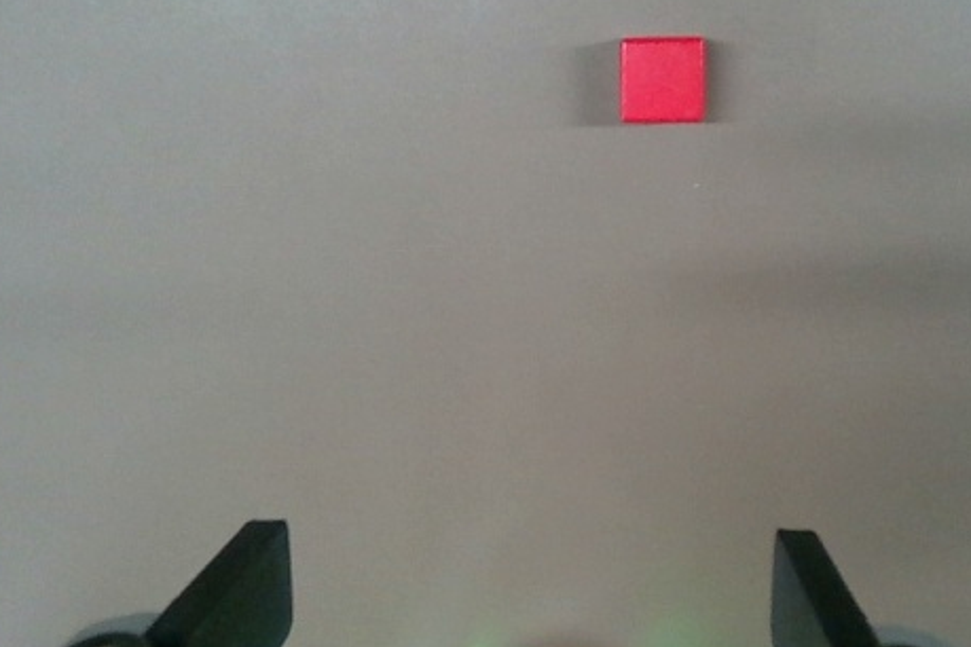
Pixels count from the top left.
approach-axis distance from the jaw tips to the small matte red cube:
0.343 m.
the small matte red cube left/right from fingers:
0.055 m to the right.
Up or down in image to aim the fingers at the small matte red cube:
Up.
